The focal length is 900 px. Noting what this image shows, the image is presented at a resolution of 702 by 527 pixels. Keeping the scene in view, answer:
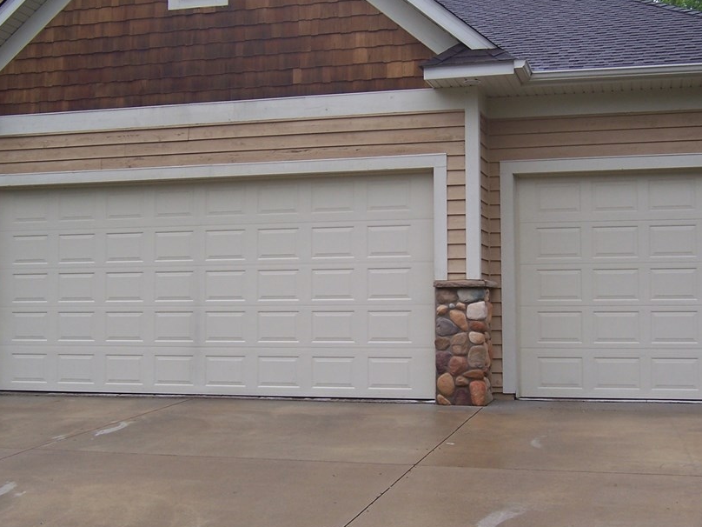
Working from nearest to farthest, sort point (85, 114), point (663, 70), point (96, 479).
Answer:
1. point (96, 479)
2. point (663, 70)
3. point (85, 114)

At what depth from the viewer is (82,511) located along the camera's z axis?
18.7 ft

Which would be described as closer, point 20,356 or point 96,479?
point 96,479

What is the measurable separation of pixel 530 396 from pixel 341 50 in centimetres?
431

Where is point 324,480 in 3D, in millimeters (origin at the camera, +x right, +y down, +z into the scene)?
(-183, 1507, 6295)

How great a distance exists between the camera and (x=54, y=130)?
10709 millimetres

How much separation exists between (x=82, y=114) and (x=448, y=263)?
184 inches

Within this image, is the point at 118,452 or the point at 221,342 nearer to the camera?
the point at 118,452

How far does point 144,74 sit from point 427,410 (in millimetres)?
5007

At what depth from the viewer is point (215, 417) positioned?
29.3ft

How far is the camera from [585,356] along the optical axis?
973 centimetres

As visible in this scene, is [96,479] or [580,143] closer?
[96,479]

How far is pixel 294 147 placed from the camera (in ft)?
32.6

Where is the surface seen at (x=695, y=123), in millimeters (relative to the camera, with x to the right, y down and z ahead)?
(3636, -1481, 9421)

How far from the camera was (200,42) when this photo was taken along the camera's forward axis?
33.8ft

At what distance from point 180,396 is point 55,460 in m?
3.21

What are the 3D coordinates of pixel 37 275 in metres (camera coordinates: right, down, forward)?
(-3.73, 0.14, 10.91)

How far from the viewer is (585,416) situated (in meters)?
8.66

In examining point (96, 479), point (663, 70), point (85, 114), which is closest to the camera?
point (96, 479)

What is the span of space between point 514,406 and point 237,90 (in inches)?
181

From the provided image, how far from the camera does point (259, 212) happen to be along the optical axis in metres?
10.2

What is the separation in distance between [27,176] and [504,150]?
5.57m

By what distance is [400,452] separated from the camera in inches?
280
